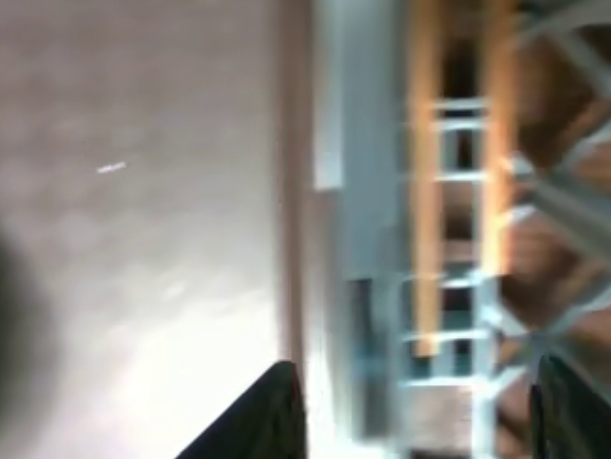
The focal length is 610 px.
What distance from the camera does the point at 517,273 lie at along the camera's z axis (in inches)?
7.95

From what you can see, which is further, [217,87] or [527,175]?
[217,87]

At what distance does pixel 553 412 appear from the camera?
7.8 centimetres

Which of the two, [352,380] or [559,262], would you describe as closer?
[352,380]

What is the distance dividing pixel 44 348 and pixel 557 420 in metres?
0.189

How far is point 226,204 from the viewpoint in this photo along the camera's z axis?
206 mm

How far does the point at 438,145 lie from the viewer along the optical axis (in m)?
0.184

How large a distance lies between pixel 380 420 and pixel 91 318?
0.446ft

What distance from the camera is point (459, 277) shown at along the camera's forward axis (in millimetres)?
195

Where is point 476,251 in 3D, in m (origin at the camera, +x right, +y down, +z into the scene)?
(0.057, 0.007, 0.199)

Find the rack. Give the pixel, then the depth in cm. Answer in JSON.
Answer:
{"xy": [350, 40], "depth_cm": 9.6}

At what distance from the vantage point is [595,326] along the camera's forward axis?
8.02 inches

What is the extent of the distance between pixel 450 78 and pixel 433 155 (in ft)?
0.084

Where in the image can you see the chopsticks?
(425,134)

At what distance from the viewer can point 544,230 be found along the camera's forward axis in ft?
0.646

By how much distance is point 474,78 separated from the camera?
18.5 cm

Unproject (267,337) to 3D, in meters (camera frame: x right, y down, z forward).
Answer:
(-0.012, 0.036, 0.215)

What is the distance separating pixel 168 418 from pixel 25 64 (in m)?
0.125

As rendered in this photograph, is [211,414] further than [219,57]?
Yes
